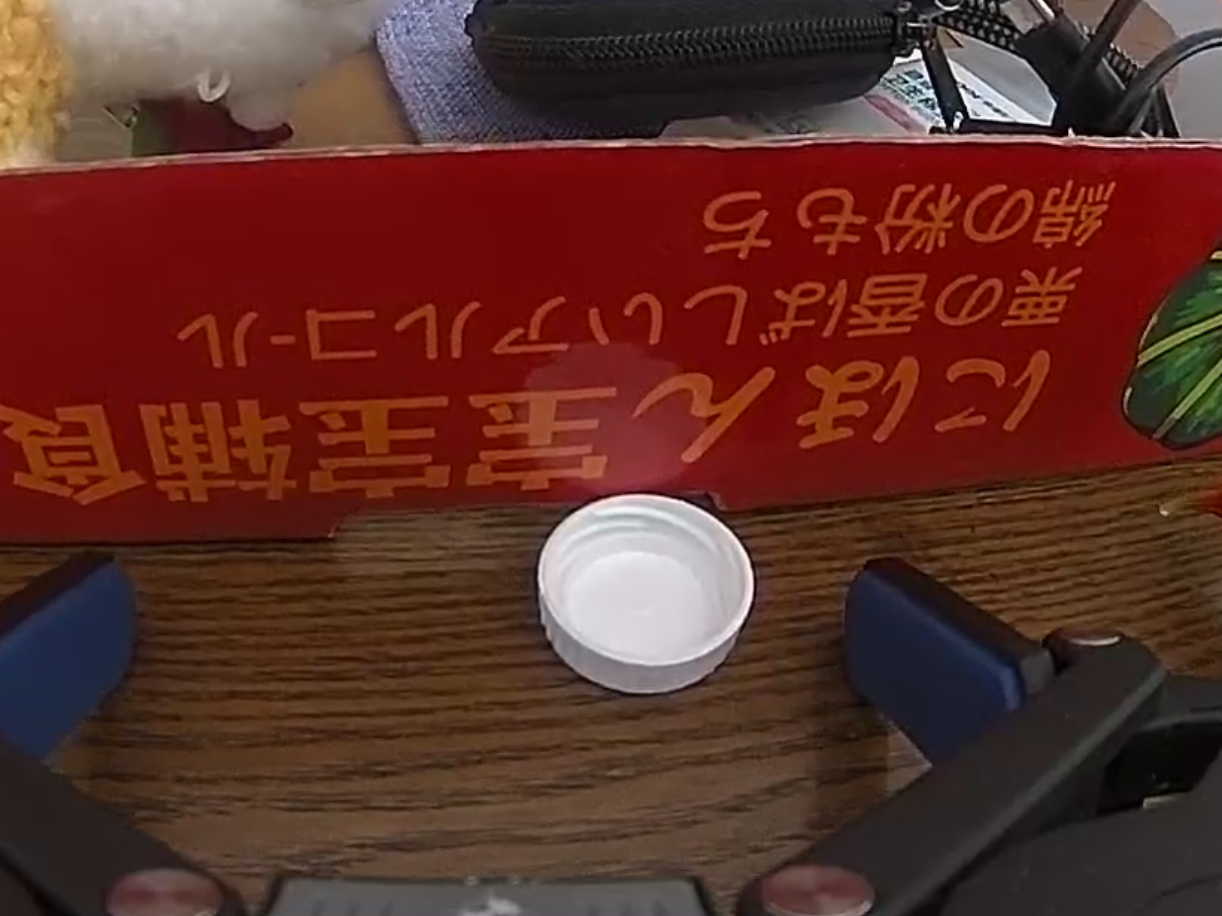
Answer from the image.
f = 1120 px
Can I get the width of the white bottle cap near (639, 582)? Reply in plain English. About 3.0 cm, judging by the image.
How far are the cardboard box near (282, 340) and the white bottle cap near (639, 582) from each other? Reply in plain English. Around 6.0 cm.
